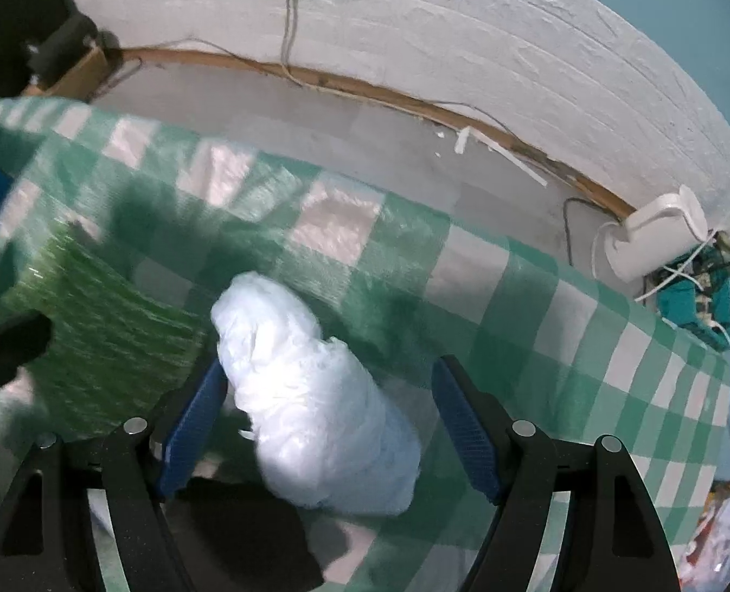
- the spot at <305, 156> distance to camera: 582 mm
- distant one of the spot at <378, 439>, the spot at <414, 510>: the spot at <414, 510>
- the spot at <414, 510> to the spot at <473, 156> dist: 664 mm
